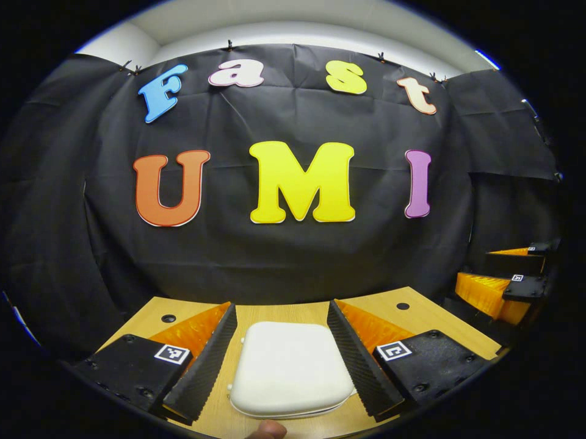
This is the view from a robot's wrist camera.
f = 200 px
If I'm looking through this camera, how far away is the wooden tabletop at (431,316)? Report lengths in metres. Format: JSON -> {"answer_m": 0.47}
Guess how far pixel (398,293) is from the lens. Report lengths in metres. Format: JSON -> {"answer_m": 0.67}
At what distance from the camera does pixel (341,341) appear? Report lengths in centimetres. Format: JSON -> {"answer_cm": 10}
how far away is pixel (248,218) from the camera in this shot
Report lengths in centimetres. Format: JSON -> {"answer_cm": 58}
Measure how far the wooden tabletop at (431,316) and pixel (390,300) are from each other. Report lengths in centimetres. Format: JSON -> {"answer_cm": 19}
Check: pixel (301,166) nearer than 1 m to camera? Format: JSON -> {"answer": true}
